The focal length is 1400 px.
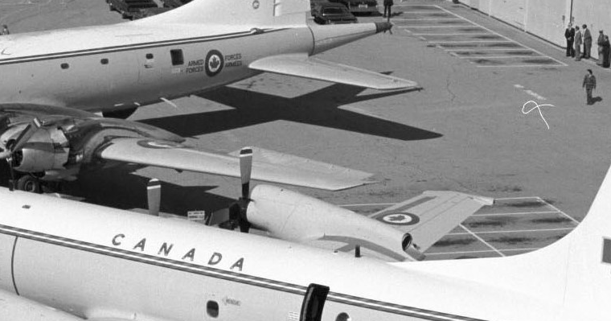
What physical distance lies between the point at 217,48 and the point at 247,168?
12.9m

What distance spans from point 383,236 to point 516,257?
6.19 m

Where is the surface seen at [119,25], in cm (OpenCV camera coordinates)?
(-620, -450, 4659)

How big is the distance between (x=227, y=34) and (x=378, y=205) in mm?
9243

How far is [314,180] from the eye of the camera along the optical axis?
1395 inches

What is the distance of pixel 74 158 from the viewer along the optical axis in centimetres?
3946

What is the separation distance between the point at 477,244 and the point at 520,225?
234cm

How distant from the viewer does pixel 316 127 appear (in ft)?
164

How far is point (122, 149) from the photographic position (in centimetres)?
3955

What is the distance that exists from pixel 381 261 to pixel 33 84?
19.0m

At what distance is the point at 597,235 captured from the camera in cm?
2459

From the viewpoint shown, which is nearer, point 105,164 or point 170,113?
point 105,164

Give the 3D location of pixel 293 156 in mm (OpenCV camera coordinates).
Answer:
(-339, -116, 40480)

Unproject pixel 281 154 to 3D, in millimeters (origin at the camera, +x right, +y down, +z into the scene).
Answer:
(-687, -186, 40475)

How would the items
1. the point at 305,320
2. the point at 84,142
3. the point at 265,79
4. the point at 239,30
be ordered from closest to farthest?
1. the point at 305,320
2. the point at 84,142
3. the point at 239,30
4. the point at 265,79

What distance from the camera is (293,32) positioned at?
1911 inches

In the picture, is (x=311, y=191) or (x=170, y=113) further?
(x=170, y=113)

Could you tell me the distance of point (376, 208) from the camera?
41.0 m

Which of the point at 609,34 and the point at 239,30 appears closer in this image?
the point at 239,30

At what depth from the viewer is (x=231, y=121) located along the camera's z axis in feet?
166

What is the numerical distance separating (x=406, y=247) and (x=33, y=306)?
8.51m

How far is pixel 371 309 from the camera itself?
2637 cm

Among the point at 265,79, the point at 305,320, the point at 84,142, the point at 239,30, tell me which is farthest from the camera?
the point at 265,79
